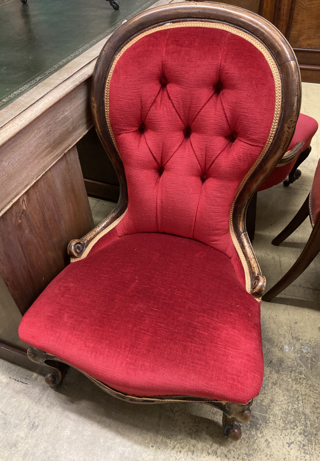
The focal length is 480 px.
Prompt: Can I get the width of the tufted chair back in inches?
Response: 20.7 inches

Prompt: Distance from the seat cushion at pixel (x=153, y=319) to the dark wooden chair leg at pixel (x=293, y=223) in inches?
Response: 29.2 inches

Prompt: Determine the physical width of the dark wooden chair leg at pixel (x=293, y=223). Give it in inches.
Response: 1.3 inches

